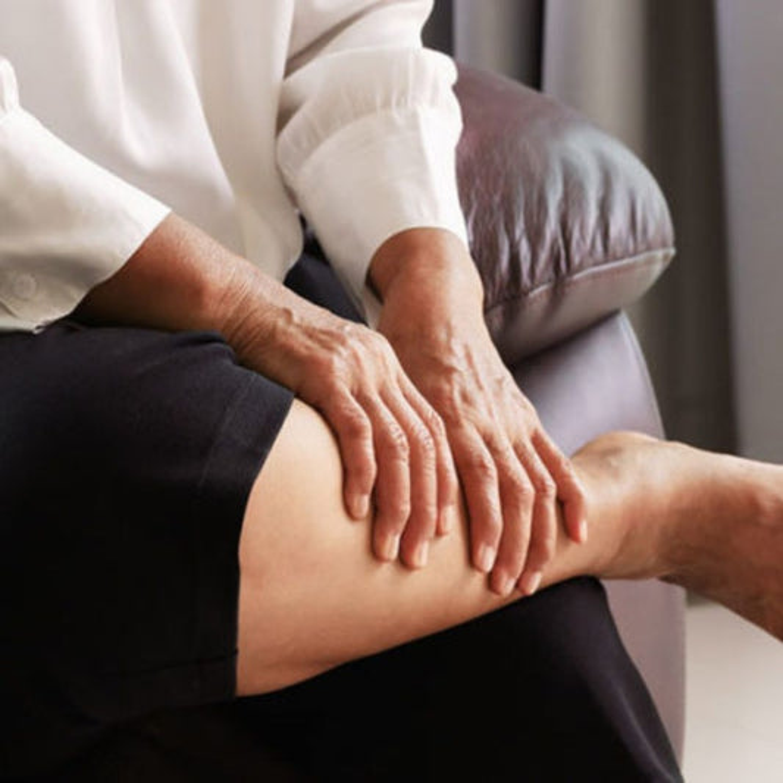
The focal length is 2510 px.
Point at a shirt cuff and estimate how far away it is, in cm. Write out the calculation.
Location: (379, 188)
Endpoints: (329, 259), (441, 109)
Size in pixels = √((441 − 329)² + (259 − 109)²) = 187 px
Actual size ≈ 10.0 cm
Distance from the camera = focal length × actual size ÷ size in pixels = 2510 × 10.0 ÷ 187 = 134.2 cm
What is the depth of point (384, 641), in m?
1.11
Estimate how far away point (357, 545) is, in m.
1.09
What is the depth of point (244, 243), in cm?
134.8
